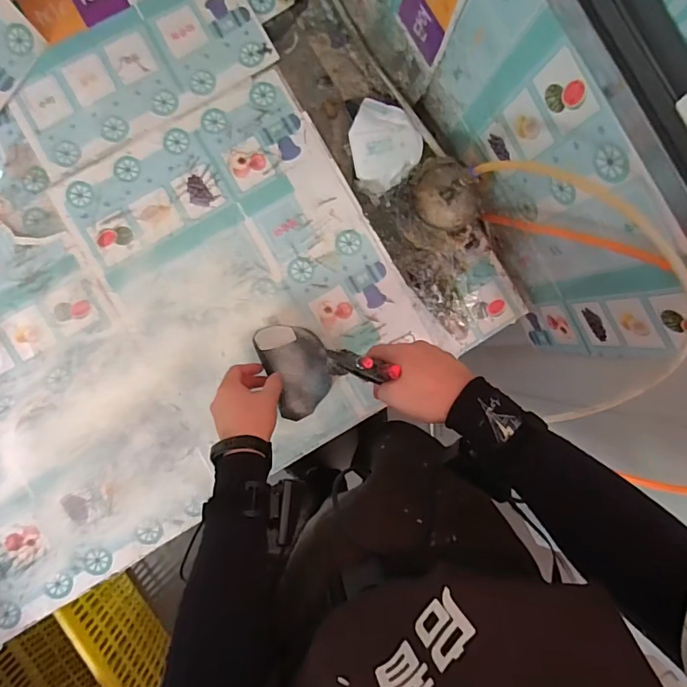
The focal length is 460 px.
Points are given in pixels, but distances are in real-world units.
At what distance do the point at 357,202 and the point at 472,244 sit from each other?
19.0 cm

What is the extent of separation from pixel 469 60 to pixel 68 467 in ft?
2.533

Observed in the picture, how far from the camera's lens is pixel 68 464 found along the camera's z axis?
2.202 feet

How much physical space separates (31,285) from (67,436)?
23.1cm

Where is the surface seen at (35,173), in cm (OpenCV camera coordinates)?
(-46.7, -25.8, 69.4)

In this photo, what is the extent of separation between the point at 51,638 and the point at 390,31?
183.9 cm

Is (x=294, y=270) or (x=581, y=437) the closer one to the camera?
(x=294, y=270)

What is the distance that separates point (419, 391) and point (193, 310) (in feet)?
1.306

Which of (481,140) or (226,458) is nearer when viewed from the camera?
(226,458)

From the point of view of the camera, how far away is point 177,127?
2.272 feet

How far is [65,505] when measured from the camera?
0.671 meters

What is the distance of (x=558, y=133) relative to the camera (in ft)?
1.572

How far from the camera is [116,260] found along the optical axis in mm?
687

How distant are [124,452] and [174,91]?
0.547 metres

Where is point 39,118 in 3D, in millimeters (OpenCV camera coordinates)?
(-453, -335, 683)

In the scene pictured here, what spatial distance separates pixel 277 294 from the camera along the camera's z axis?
0.697m

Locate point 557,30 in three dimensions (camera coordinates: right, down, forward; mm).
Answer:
(197, -287, 420)

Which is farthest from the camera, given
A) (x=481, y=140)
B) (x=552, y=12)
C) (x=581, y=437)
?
(x=581, y=437)

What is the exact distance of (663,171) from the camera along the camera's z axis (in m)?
0.400

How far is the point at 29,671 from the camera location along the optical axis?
1.361m

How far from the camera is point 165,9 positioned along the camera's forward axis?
2.296 feet

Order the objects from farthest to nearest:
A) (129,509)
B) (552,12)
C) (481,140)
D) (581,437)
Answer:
(581,437) > (129,509) > (481,140) > (552,12)
